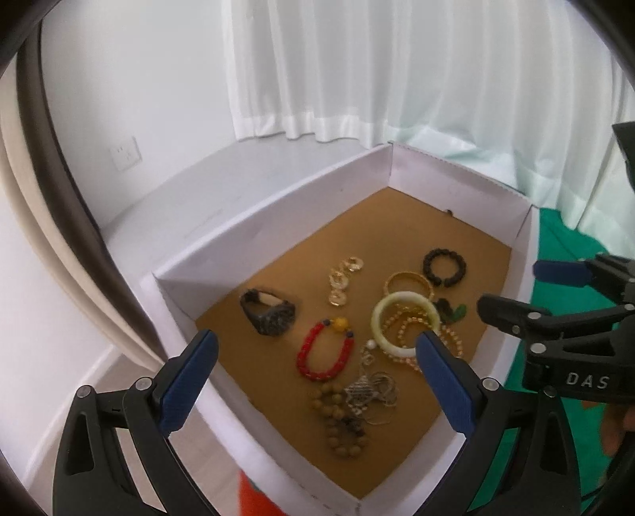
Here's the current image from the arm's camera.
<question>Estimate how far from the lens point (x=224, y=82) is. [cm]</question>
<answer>Close to 63.9 cm.</answer>
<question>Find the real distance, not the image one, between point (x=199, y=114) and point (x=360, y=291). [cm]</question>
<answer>About 77.7 cm apart.</answer>
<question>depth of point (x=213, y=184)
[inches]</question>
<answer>Estimated at 22.7 in.</answer>
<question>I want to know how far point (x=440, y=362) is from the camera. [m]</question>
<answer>0.082 m or so.</answer>
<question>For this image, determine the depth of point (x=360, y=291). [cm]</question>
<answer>Roughly 29.3 cm.</answer>
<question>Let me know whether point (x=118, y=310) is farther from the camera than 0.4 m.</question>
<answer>yes</answer>
